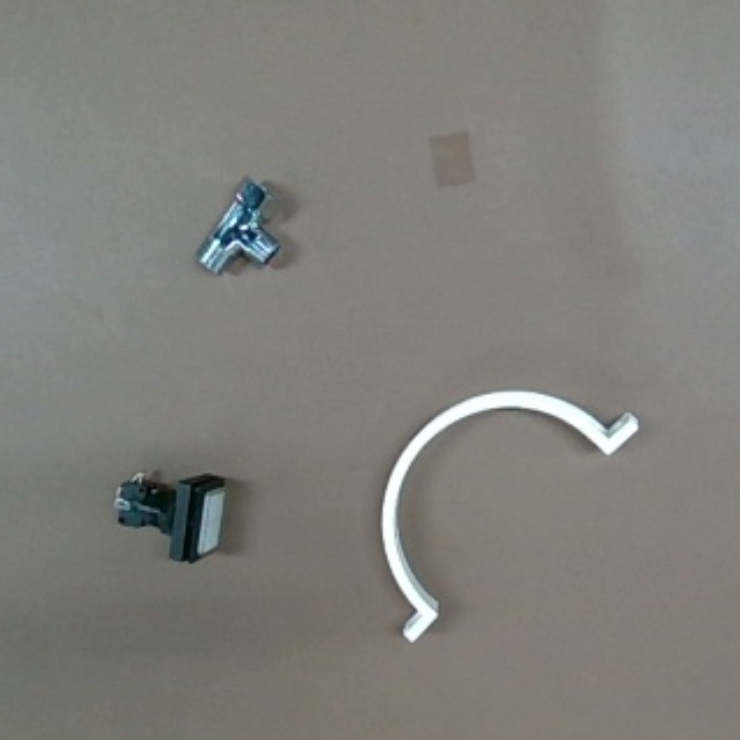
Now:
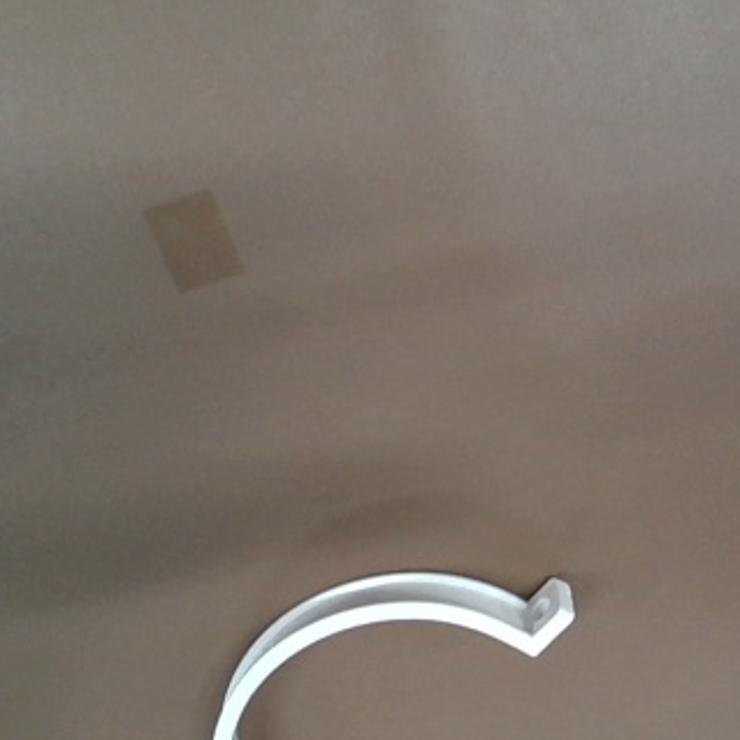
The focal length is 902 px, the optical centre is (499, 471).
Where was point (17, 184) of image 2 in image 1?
[364, 113]
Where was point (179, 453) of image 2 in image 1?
[412, 285]
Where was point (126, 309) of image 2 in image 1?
[404, 192]
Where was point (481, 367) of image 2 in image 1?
[600, 262]
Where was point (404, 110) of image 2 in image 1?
[581, 103]
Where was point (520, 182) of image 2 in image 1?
[640, 153]
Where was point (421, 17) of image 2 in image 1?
[598, 56]
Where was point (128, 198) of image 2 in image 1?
[421, 129]
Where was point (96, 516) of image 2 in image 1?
[353, 317]
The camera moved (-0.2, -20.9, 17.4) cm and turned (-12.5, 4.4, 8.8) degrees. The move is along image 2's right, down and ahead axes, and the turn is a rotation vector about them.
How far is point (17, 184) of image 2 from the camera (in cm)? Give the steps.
In image 1: (364, 113)
Lens distortion: small
With the camera's turn undone = (364, 113) rotated by (12.5, -4.4, -8.8) degrees = (194, -114)
Parallax in y = -114 - 184 = -298 px
Pixels from centre = -114 - 471 = -585 px
Depth = (focal length * move down - pixels from centre * move ahead) / parallax = (902 * (-20.9) - (-585) * 17.4) / (-298) = (-18851.8 - (-10179)) / (-298) = -8672.8 / (-298) = 29.1 cm
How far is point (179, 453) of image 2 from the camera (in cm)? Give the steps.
In image 1: (412, 285)
Lens distortion: small
With the camera's turn undone = (412, 285) rotated by (12.5, -4.4, -8.8) degrees = (287, 87)
Parallax in y = 87 - 453 = -366 px
Pixels from centre = 87 - 471 = -384 px
Depth = (focal length * move down - pixels from centre * move ahead) / parallax = (902 * (-20.9) - (-384) * 17.4) / (-366) = (-18851.8 - (-6681.6)) / (-366) = -12170.2 / (-366) = 33.3 cm
